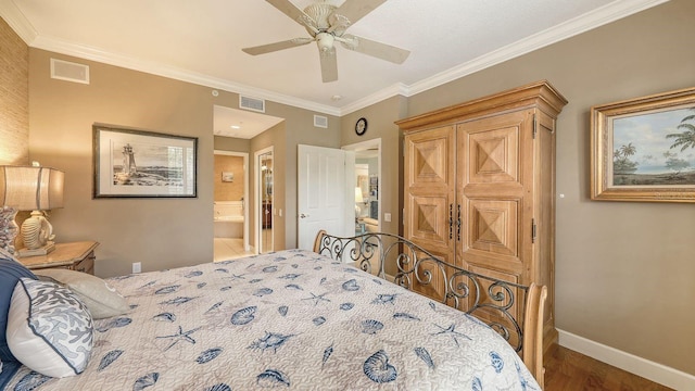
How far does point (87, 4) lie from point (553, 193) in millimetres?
4174

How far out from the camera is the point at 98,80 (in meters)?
2.76

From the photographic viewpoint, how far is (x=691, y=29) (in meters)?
1.77

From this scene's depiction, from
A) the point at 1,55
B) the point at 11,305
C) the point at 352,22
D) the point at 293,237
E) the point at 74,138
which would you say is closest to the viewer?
the point at 11,305

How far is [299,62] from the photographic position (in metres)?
2.92

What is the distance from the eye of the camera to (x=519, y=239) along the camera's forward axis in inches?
80.0

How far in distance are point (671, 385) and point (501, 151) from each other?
1966 mm

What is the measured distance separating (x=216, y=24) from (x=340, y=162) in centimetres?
259

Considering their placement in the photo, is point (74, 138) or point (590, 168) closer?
point (590, 168)

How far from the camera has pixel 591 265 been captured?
214 centimetres

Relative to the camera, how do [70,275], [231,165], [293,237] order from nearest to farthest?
[70,275]
[293,237]
[231,165]

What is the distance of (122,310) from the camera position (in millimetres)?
1204

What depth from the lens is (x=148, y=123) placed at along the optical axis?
3.01 meters

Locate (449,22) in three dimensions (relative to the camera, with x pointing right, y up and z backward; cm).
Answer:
(87, 149, -222)

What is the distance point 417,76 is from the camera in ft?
10.7

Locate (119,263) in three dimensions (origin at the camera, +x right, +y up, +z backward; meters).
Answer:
(-2.53, -0.75, -2.88)

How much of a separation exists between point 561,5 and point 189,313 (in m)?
3.27

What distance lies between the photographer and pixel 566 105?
2.26m

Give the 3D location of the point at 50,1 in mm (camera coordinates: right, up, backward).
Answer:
(-2311, 1508, -2014)

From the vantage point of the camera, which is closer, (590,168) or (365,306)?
(365,306)

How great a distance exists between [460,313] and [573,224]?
1.76 meters

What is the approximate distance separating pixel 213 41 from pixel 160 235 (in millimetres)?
2256

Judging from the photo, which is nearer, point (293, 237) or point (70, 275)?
point (70, 275)
